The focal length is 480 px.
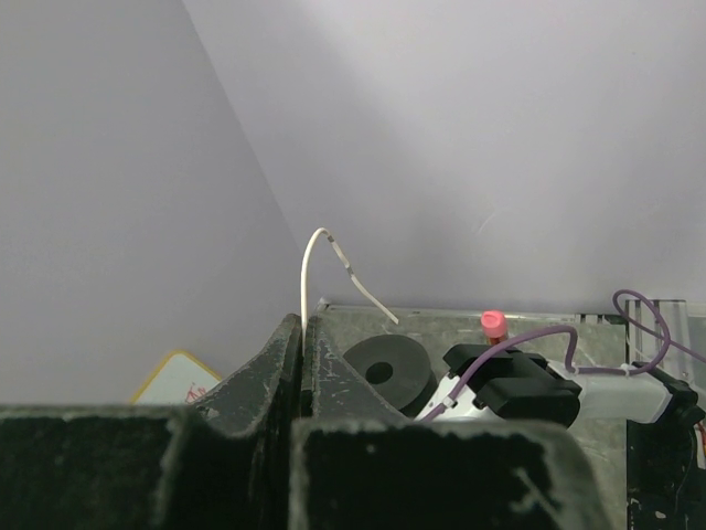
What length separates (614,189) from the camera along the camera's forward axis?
2.722 feet

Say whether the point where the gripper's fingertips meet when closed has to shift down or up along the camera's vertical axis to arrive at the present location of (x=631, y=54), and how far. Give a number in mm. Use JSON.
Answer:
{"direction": "up", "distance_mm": 317}

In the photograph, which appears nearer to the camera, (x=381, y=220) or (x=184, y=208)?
(x=184, y=208)

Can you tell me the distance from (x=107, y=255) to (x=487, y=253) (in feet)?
2.386

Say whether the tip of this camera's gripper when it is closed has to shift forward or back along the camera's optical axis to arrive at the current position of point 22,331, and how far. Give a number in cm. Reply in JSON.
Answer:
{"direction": "forward", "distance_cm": 50.7}

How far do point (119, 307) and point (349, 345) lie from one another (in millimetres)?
517

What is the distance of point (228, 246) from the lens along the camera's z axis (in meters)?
1.007

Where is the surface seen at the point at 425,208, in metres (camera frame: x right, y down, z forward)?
(0.147, -0.117, 0.994)

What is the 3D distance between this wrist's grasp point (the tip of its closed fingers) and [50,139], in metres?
0.728

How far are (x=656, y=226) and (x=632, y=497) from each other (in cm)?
44.3

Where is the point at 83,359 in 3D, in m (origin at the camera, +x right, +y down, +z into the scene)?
(-0.430, 0.150, 0.730)

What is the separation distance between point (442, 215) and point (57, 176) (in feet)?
2.294

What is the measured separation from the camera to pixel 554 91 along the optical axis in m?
0.764

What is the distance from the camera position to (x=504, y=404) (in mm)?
450

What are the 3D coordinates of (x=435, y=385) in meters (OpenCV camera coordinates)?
(0.156, 0.231, 0.920)

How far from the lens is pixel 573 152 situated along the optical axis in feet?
2.675

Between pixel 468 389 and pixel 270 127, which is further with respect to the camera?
pixel 270 127

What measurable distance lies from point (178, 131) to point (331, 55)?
1.058 feet

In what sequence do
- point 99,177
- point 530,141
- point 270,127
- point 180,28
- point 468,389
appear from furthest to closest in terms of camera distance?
point 270,127, point 180,28, point 530,141, point 99,177, point 468,389

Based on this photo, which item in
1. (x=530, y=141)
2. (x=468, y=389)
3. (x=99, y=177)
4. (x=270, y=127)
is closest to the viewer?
(x=468, y=389)

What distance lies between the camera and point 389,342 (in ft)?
3.210

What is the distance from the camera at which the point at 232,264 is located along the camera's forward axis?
1015mm

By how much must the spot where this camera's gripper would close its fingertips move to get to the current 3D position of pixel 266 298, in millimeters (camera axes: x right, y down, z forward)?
(-189, 60, 956)

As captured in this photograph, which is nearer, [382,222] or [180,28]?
[180,28]

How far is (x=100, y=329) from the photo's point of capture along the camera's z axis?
758 mm

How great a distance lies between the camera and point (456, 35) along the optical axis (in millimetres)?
763

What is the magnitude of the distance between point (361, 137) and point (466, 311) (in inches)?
17.73
